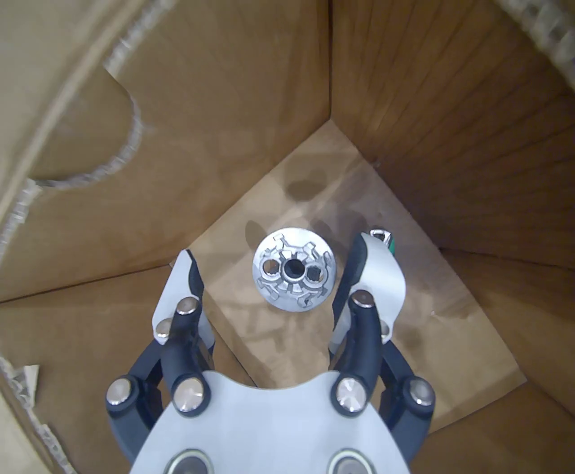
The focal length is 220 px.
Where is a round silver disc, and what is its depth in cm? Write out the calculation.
Position in the image: (294, 269)
Edge pixels: (252, 269), (336, 269)
Apparent span = 336 - 252 = 84 px
True span ≈ 5.9 cm
Distance from the camera = focal length · true span / apparent span = 220 · 5.9 / 84 = 15.5 cm
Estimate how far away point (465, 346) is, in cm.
17.7
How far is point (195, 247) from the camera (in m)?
0.233
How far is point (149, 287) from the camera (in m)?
0.200
